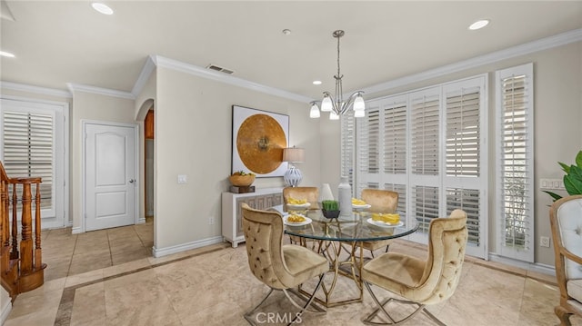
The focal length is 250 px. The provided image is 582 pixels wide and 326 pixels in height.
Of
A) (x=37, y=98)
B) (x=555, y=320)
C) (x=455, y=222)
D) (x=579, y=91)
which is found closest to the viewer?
(x=455, y=222)

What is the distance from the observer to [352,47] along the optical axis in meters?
2.91

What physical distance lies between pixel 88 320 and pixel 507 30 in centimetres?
469

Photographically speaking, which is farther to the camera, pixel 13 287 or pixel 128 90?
pixel 128 90

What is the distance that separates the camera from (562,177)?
2.69 metres

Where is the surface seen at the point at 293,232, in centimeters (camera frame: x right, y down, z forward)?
(2, 53, 189)

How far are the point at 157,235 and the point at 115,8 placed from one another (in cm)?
256

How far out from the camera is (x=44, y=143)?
454 cm

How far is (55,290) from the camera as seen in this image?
2447mm

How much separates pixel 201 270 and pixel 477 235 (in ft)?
11.5

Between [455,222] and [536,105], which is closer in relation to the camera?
[455,222]

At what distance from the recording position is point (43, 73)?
376cm

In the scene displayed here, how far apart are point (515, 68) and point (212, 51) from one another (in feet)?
11.9

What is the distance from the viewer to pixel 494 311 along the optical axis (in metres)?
2.11

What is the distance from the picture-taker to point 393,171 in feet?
13.4

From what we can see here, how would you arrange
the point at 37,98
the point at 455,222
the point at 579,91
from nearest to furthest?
1. the point at 455,222
2. the point at 579,91
3. the point at 37,98

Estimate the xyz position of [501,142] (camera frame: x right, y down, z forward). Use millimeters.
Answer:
(2577, -256, 3061)

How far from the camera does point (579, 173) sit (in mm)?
2250

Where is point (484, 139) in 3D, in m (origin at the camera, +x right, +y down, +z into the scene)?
(2.45, -0.30, 3.18)

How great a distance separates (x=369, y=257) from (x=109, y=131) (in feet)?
16.7

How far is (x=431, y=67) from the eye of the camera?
3.54 meters

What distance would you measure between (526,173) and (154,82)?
15.7 feet

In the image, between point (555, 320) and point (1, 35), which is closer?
point (555, 320)
